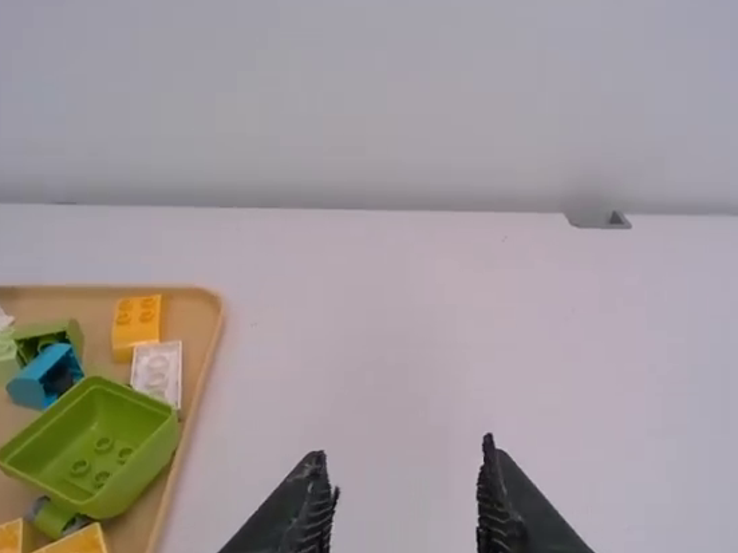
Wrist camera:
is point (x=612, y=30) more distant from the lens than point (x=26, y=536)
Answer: Yep
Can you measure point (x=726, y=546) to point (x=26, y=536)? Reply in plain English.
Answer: Point (x=726, y=546) and point (x=26, y=536) sit about 36.5 centimetres from each other.
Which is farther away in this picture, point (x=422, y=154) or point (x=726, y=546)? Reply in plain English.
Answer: When point (x=422, y=154) and point (x=726, y=546) are compared by camera distance, the farther is point (x=422, y=154).
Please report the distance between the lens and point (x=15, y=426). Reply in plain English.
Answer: Point (x=15, y=426) has a depth from the camera of 33.6 centimetres.
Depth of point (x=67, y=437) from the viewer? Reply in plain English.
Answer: The z-distance from the camera to point (x=67, y=437) is 29.5 centimetres.
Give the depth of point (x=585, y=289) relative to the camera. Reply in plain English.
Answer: The depth at point (x=585, y=289) is 45.5 centimetres.
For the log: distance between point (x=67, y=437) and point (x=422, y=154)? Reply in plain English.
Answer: The vector from point (x=67, y=437) to point (x=422, y=154) has a length of 40.6 centimetres.
